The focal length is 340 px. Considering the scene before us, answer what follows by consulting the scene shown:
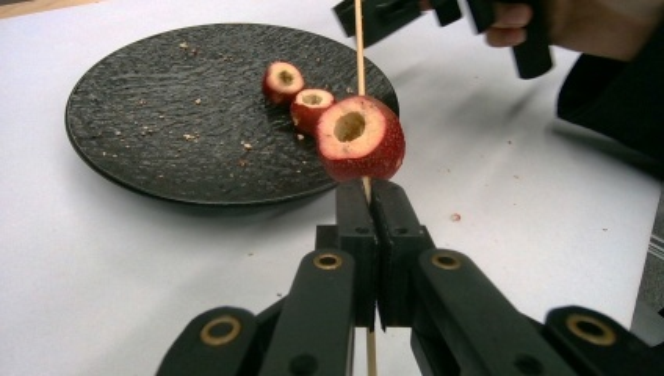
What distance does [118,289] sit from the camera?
0.498 feet

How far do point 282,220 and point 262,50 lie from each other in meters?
0.169

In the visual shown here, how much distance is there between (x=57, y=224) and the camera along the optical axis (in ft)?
0.560

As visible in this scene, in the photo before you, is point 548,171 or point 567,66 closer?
point 548,171

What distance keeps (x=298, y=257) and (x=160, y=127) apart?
0.398 ft

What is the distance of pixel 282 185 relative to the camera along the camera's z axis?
0.587 feet

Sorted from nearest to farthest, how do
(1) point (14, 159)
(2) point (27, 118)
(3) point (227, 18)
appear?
(1) point (14, 159)
(2) point (27, 118)
(3) point (227, 18)

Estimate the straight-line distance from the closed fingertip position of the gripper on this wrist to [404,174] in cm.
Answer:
11.6

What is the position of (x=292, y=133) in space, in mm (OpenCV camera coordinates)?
(-26, -35, 222)

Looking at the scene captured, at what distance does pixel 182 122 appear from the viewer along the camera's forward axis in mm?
217

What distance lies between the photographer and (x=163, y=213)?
0.182 metres

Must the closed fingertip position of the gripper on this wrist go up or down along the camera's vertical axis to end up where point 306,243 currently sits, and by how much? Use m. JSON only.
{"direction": "down", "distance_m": 0.022}

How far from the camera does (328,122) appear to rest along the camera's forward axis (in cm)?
9.7

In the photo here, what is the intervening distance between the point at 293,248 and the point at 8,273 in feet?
0.420

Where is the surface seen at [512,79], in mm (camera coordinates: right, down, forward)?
(176, -106, 329)

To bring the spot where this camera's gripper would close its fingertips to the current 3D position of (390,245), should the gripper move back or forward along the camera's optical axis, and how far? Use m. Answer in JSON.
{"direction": "back", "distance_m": 0.038}

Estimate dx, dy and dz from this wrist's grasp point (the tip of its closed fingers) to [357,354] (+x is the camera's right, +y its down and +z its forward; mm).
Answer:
(1, 63, 30)

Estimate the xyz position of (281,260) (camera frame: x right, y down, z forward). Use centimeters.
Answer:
(-2.6, 3.6, 17.0)

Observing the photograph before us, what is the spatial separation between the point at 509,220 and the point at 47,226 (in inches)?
9.94

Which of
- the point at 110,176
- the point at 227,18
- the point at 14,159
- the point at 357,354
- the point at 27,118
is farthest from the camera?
the point at 227,18

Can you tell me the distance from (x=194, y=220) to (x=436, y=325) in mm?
149

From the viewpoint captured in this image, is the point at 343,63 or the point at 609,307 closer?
the point at 609,307

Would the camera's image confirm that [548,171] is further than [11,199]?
Yes

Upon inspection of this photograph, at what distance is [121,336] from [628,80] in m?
0.314

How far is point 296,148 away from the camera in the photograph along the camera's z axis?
0.211 m

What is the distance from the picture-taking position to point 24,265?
0.155 m

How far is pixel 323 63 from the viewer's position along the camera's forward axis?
27.9 cm
